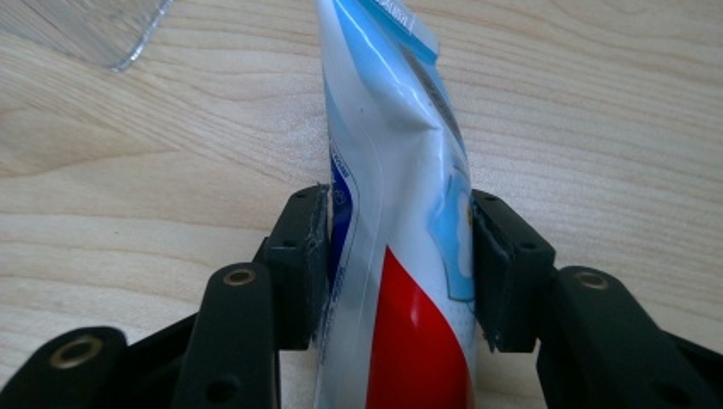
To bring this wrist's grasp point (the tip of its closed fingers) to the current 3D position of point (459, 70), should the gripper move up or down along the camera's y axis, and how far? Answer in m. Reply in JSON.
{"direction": "up", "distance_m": 0.051}

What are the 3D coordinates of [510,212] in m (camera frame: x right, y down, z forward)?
(0.034, 0.002, 0.085)

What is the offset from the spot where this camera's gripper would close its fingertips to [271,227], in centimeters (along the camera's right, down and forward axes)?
(-3.6, 0.1, 0.0)

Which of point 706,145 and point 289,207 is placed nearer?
point 289,207

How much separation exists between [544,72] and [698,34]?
0.180ft

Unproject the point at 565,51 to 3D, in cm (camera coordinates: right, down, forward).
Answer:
(6.9, -5.2, 12.4)

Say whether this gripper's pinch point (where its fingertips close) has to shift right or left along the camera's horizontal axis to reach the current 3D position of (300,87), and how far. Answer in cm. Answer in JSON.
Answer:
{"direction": "left", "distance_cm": 2.9}

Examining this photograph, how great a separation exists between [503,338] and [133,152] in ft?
0.391

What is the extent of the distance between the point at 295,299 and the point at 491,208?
0.161 feet

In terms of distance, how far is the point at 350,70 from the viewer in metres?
0.068

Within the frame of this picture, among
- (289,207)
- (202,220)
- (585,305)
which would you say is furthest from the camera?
(202,220)

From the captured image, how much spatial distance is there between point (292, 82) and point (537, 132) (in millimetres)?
81

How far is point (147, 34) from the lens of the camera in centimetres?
12.6

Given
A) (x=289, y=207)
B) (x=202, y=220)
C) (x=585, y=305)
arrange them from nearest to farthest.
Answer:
(x=585, y=305)
(x=289, y=207)
(x=202, y=220)

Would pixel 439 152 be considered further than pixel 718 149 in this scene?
No

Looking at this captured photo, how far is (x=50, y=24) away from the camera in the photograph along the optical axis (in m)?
0.104

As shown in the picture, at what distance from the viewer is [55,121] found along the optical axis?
12.1 cm

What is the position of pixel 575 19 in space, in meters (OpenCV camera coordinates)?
(0.074, -0.064, 0.127)

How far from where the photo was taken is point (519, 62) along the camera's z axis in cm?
12.4

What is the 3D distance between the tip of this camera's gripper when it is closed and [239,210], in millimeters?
46

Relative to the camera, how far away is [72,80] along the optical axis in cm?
12.4

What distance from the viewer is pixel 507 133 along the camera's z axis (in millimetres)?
118

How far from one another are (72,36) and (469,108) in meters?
0.122

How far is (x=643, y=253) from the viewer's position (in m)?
0.109

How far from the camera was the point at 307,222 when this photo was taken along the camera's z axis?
8.1cm

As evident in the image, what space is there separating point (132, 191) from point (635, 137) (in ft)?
0.526
